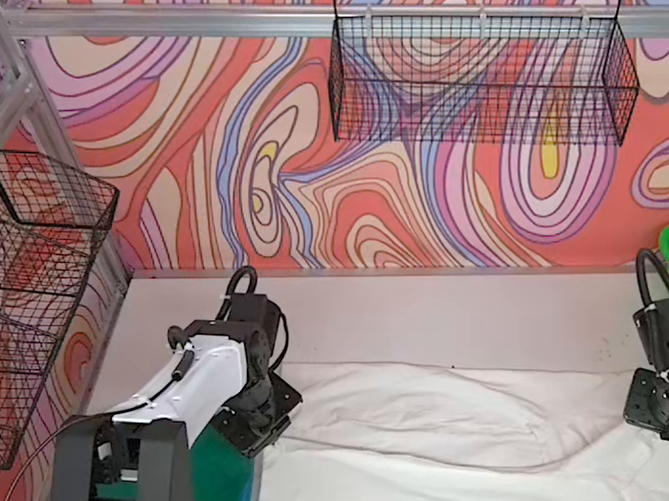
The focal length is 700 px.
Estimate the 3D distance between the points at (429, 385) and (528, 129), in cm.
42.8
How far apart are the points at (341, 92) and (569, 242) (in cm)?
49.8
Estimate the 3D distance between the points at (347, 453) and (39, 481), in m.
0.461
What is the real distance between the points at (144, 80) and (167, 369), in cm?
57.4
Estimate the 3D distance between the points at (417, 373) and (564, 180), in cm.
40.3
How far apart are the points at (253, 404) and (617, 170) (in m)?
0.703
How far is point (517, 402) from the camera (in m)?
1.054
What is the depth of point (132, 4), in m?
0.919
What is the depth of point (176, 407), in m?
0.572
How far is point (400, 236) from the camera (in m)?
1.234
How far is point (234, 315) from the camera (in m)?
0.812
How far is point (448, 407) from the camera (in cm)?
105.4
